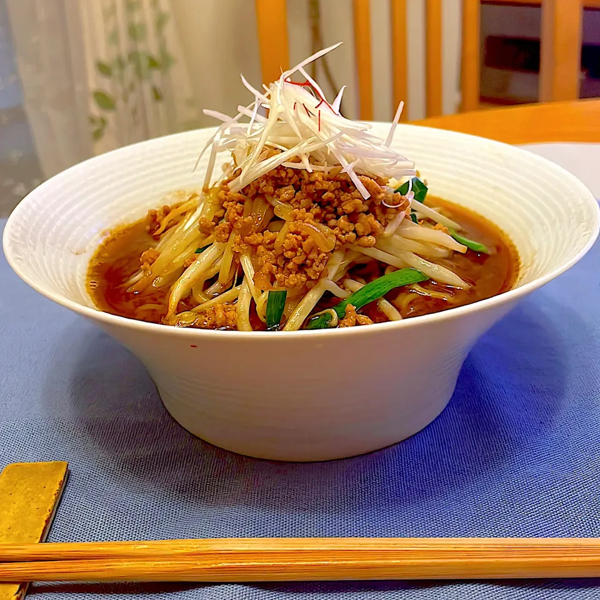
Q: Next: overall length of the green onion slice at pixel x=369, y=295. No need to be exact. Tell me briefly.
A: My estimate is 5 centimeters.
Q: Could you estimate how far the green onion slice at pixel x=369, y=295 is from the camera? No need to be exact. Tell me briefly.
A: It's about 34 centimeters away.
